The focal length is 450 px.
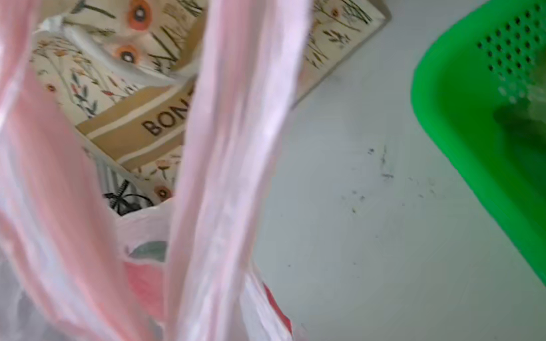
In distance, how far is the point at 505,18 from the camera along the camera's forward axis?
381 mm

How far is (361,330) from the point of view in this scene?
41.6cm

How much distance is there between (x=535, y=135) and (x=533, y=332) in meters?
0.142

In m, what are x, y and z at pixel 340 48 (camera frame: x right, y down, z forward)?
(0.076, -0.141, 0.565)

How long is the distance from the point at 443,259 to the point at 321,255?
0.103m

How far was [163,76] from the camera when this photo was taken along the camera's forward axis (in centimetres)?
40.8

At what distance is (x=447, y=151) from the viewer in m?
0.347

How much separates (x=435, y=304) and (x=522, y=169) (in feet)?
0.399

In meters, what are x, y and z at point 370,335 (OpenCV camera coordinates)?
(0.072, 0.123, 0.412)

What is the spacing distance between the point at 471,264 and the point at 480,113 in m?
0.114

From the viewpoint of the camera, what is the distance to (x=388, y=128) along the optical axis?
49.5 centimetres

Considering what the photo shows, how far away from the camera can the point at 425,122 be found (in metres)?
0.364

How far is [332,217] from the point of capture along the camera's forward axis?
47.8cm

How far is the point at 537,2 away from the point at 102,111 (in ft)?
1.278

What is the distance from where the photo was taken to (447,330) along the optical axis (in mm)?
389

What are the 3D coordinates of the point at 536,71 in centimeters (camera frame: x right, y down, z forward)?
(20.1, -7.8, 41.0)

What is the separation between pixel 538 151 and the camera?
414 millimetres

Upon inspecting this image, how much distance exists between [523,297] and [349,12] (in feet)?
1.065
